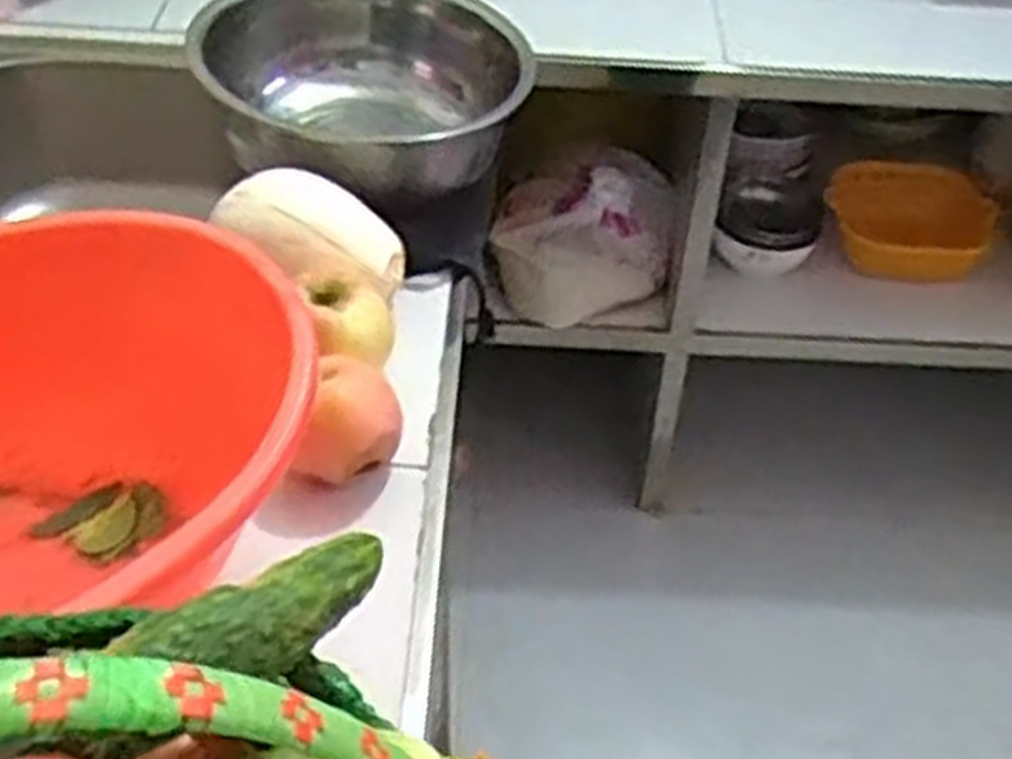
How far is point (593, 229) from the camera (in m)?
1.536
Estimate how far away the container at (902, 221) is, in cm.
166.2
